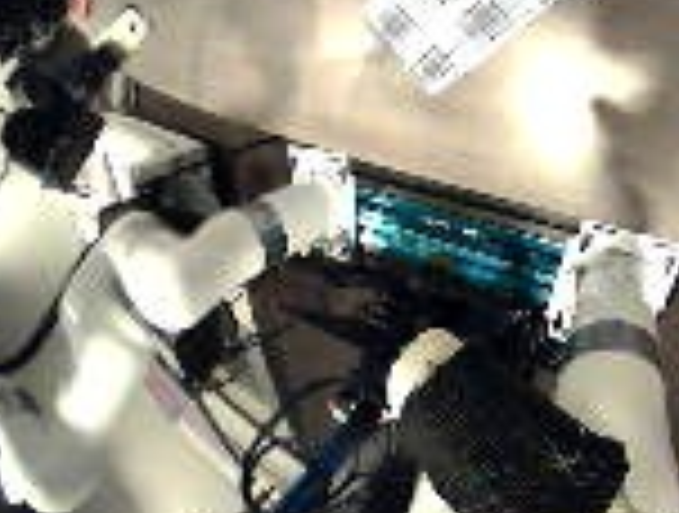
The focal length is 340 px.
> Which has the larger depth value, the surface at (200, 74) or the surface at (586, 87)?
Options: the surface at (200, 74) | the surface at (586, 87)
the surface at (200, 74)
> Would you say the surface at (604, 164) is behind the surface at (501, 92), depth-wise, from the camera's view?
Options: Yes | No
No
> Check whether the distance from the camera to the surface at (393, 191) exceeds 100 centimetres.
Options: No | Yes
No
